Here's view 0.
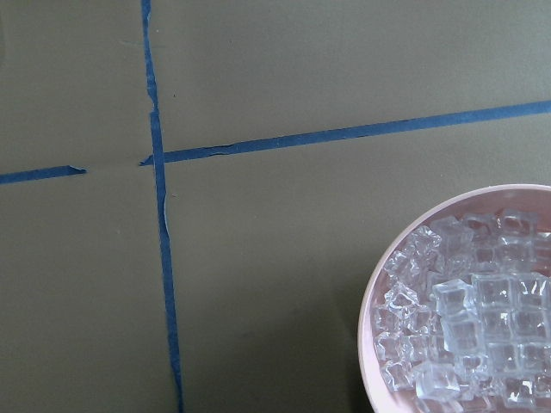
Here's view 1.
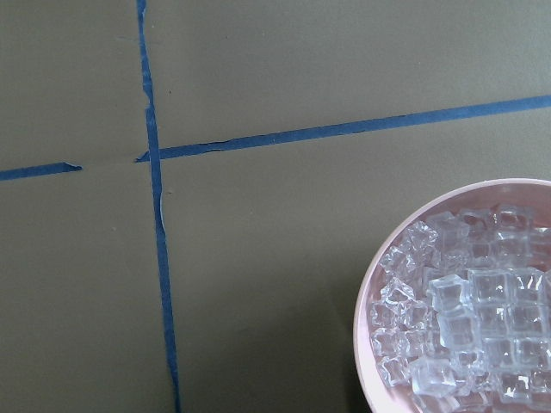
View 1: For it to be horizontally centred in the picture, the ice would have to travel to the left.
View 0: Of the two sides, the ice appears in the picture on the right.
